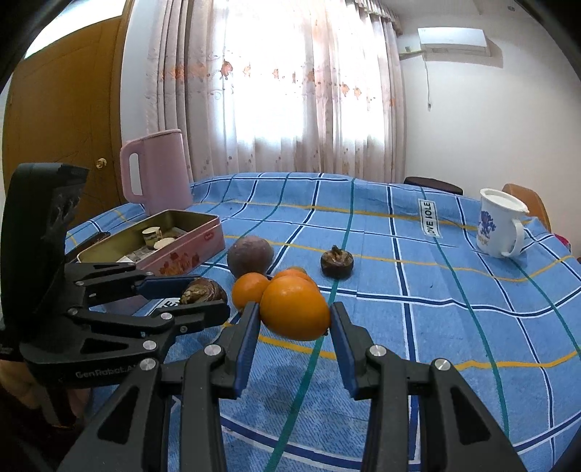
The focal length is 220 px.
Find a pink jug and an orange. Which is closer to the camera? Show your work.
Pink jug: pixel (164, 179), depth ≈ 46.7 cm
Orange: pixel (293, 308), depth ≈ 10.7 cm
Compare the depths: 10.7 < 46.7
Closer: orange
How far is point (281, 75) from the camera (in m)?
1.110
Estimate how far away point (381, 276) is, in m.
0.239
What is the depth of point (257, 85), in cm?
107.3
